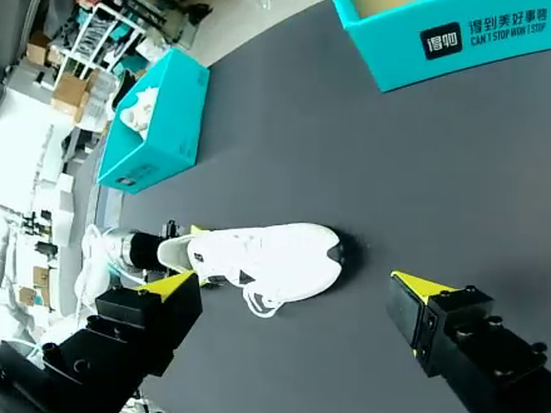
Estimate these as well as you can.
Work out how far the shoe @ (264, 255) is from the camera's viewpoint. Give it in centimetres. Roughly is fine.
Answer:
Estimated at 32 cm.
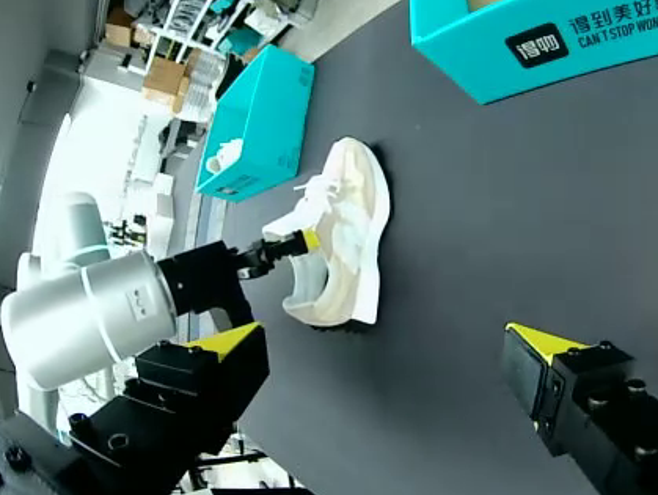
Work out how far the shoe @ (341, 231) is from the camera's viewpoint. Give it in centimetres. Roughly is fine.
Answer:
Estimated at 43 cm.
